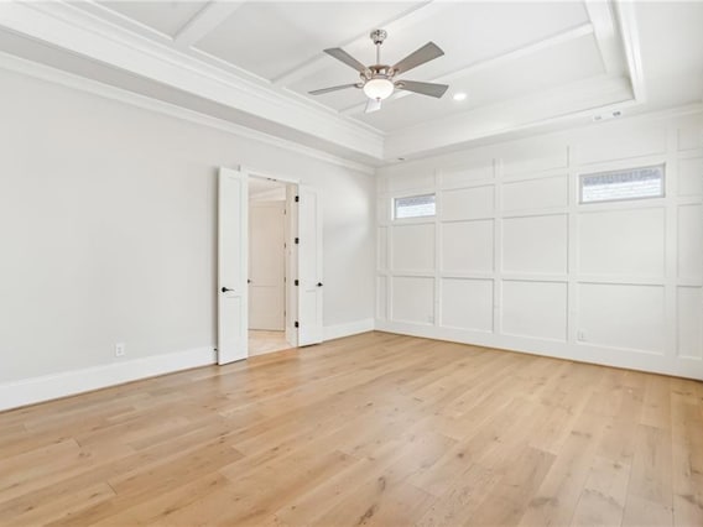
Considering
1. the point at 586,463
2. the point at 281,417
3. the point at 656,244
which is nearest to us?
the point at 586,463

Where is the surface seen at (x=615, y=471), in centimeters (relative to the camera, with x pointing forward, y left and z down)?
(235, -160, 127)

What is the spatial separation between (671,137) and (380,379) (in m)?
4.22

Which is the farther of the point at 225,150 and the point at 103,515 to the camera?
the point at 225,150

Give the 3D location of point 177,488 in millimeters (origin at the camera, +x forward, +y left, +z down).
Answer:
(2062, 977, 1259)

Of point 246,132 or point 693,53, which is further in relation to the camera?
point 246,132

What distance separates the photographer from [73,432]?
2685 mm

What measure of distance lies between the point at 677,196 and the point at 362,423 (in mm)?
4268

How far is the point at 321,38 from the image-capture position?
3411mm

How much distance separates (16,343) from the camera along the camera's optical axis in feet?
10.2

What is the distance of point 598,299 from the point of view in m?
4.79

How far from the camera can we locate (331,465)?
2.34 meters

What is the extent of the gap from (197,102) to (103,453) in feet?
11.1

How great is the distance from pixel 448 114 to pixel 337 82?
183 cm

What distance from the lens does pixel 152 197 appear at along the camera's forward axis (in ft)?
13.1

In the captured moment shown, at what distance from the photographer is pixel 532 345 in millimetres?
5256

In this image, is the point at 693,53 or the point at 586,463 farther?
the point at 693,53

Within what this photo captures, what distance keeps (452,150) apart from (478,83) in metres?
1.49

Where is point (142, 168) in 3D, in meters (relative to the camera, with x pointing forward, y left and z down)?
(3.91, 2.23, -1.01)

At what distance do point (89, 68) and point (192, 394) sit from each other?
3108 mm

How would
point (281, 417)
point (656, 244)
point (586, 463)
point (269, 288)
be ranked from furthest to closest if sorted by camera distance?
1. point (269, 288)
2. point (656, 244)
3. point (281, 417)
4. point (586, 463)

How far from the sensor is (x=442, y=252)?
241 inches

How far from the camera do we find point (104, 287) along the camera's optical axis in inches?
143
